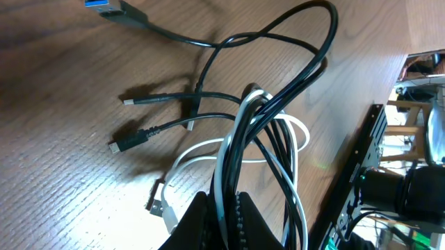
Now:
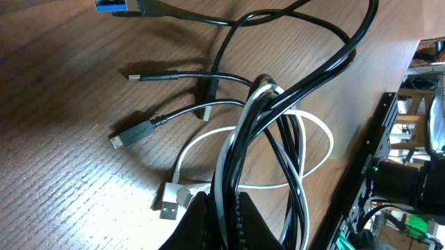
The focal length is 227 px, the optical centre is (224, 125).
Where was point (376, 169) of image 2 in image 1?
[363, 177]
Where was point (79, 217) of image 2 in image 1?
[77, 213]
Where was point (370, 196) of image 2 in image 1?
[359, 204]
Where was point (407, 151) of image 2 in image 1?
[409, 163]
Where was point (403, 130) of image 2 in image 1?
[405, 141]
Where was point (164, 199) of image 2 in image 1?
[155, 198]
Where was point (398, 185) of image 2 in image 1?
[384, 192]
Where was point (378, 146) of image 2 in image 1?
[366, 155]
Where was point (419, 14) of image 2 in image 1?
[404, 30]
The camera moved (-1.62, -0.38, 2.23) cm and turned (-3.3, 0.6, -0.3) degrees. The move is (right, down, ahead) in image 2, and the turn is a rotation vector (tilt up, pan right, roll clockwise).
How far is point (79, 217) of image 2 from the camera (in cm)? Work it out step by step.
In image 1: (77, 213)
Lens distortion: small
Corrected for the turn = (77, 213) rotated by (3.3, -0.6, 0.3) degrees = (76, 198)
Parallax in y = 198 - 217 = -19 px
Pixels from centre = 198 - 125 = 73 px
Depth = (focal length * move down - pixels from centre * move ahead) / parallax = (227 * (-0.38) - 73 * 2.23) / (-19) = (-86.26 - 162.79) / (-19) = -249.05 / (-19) = 13.1 cm
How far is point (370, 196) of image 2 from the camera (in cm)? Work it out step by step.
In image 1: (359, 204)
Lens distortion: small
Corrected for the turn = (359, 204) rotated by (3.3, -0.6, 0.3) degrees = (353, 190)
Parallax in x = 353 - 370 = -17 px
Pixels from centre = 353 - 224 = 129 px
Depth = (focal length * move right - pixels from centre * move ahead) / parallax = (227 * (-1.62) - 129 * 2.23) / (-17) = (-367.74 - 287.67) / (-17) = -655.41 / (-17) = 38.6 cm
